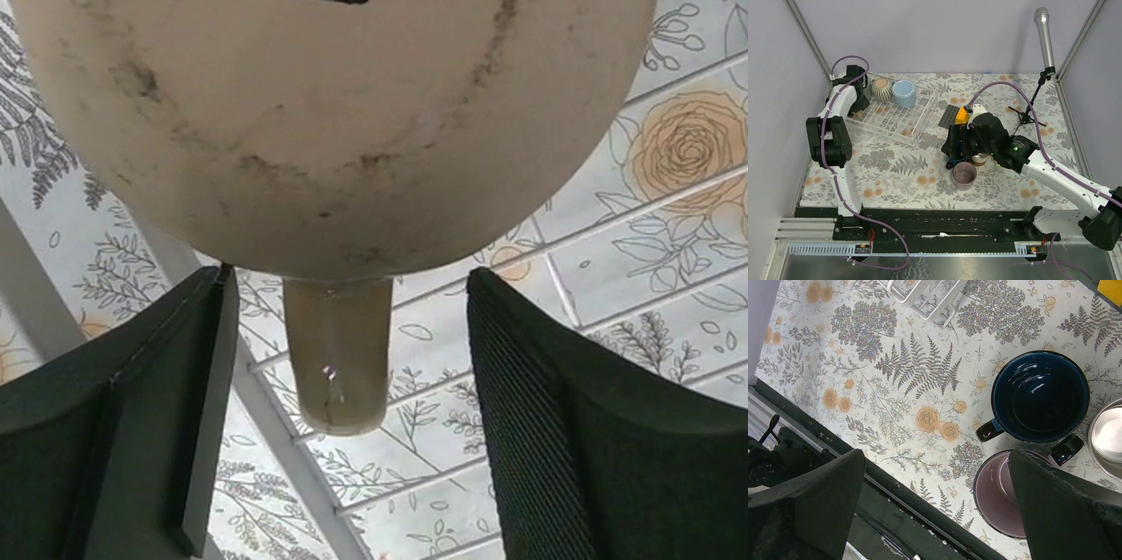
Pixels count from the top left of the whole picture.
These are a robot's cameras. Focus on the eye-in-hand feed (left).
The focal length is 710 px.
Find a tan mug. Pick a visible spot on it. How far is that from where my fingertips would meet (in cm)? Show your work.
Where the fingertips would meet: at (347, 274), depth ~ 14.9 cm
Tan mug: at (332, 13), depth ~ 8.0 cm
Forward = object depth - fingertip depth = 8.0 - 14.9 = -6.9 cm
Right of the fingertips ~ -0.1 cm
Down from the fingertips ~ -3.8 cm
Straight-line distance = sqrt(forward**2 + right**2 + down**2) = sqrt((-6.9)**2 + (-0.1)**2 + (-3.8)**2) = 7.9 cm
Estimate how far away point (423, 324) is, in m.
0.24
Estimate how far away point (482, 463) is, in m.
0.25
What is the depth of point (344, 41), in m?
0.08
